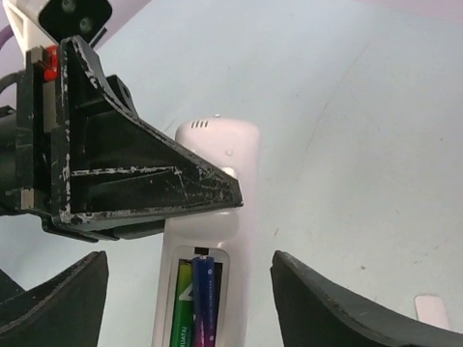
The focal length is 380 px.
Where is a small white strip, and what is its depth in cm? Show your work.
Location: (433, 308)
Endpoints: (416, 312), (446, 312)
Size in pixels = 446 - 416 = 30 px
Real size ≈ 3.0 cm
Distance = focal length * real size / size in pixels = 380 * 3.0 / 30 = 38.0 cm
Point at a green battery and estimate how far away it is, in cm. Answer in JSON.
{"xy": [181, 322], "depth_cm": 18.3}
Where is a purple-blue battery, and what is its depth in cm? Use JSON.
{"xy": [205, 308], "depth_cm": 17.8}
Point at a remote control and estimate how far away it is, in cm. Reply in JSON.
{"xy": [207, 239], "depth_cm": 18.2}
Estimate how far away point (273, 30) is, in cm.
64.1
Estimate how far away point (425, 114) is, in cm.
50.8
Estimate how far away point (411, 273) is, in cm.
41.2
